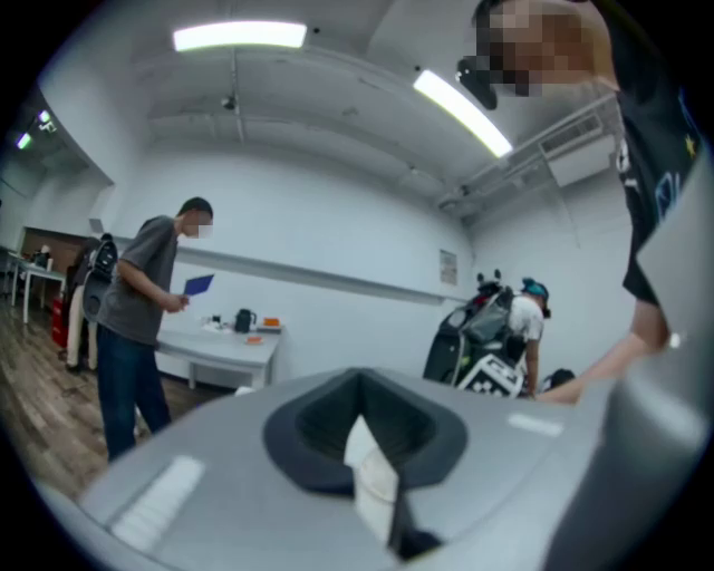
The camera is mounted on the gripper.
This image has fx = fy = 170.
How far is point (x=288, y=233) from me, looking through this camera, in m? No need to be exact.
Answer:
About 1.7 m.
Between point (x=413, y=231) and point (x=368, y=306), what's the distance, in m? No need to be exact.
Answer:
Around 1.3 m, point to point.
I'd like to know the distance between point (x=301, y=218) and point (x=309, y=258). I need it in m. No need to be exact.
Answer:
Looks like 0.5 m.
What's the depth of point (x=413, y=231) in this frame, in m? No need to be exact.
Answer:
Roughly 2.4 m.
Determine the distance from point (x=321, y=190) to point (x=301, y=287). I need it in m. No need to be exact.
Answer:
approx 1.2 m
